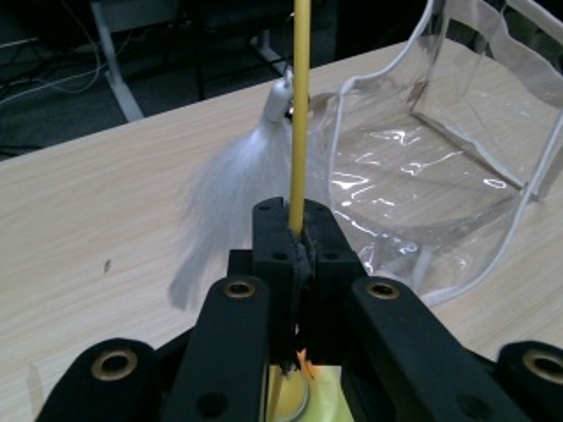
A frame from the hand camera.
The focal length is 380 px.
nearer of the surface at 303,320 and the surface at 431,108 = The surface at 303,320.
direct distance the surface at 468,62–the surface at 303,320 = 19.3 inches.
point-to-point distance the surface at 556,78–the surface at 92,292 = 17.5 inches.
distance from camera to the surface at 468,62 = 18.7 inches.
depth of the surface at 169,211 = 16.4 inches.
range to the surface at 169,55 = 77.7 inches.
